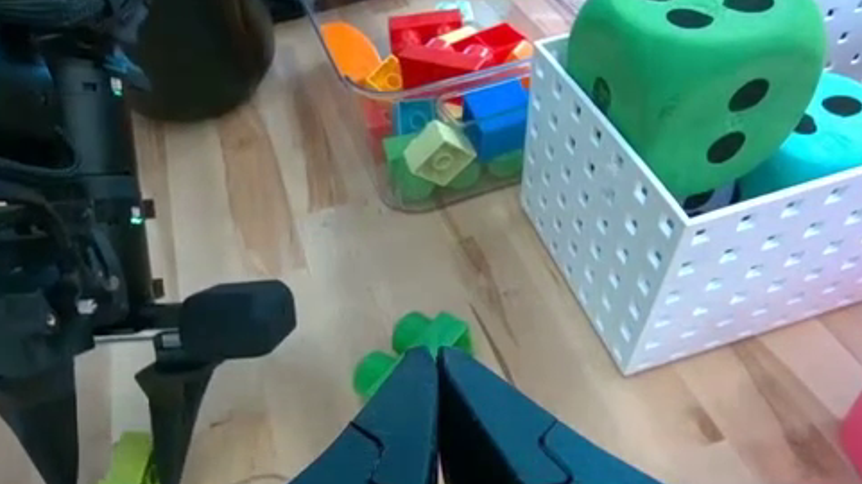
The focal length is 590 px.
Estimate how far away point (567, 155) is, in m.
0.305
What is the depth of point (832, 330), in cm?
32.0
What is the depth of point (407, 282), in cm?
37.4
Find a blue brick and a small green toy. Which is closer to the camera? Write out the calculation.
Blue brick: at (493, 104), depth ≈ 36.7 cm
Small green toy: at (438, 332), depth ≈ 31.1 cm
Comparison: 31.1 < 36.7
Answer: small green toy
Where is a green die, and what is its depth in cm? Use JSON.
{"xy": [698, 43], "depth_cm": 22.0}
